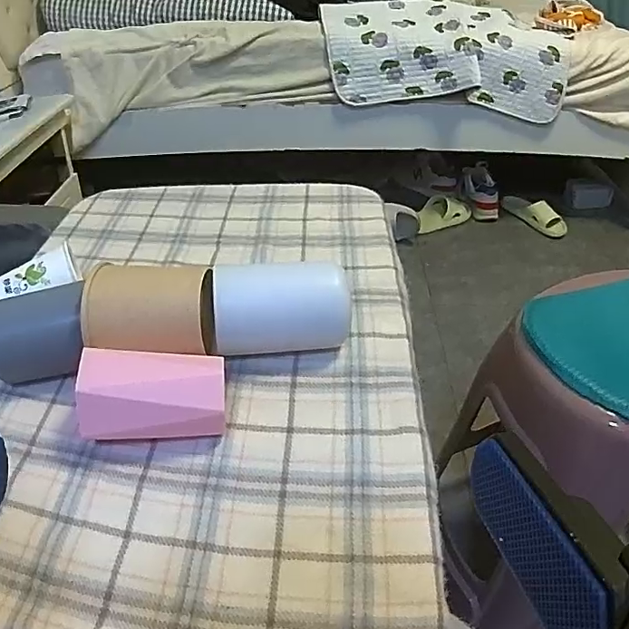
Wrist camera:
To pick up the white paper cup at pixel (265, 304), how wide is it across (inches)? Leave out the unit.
2.6

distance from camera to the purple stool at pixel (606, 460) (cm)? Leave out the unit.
40.3

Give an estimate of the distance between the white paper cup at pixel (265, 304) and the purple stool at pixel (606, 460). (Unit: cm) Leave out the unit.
34.3

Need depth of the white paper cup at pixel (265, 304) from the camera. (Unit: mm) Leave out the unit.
409

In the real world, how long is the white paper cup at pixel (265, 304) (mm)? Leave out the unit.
101

